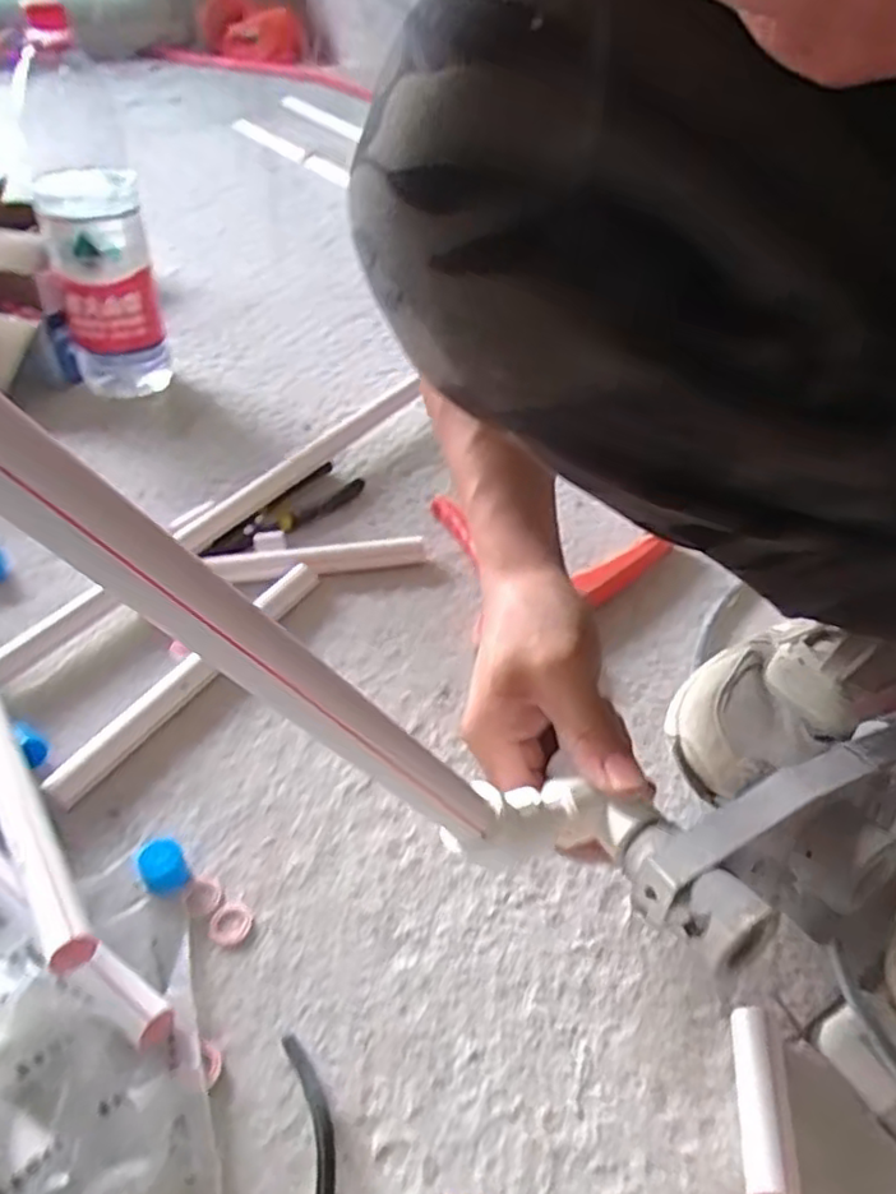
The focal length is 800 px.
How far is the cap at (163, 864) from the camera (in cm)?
41.9
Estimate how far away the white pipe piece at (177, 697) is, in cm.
52.0
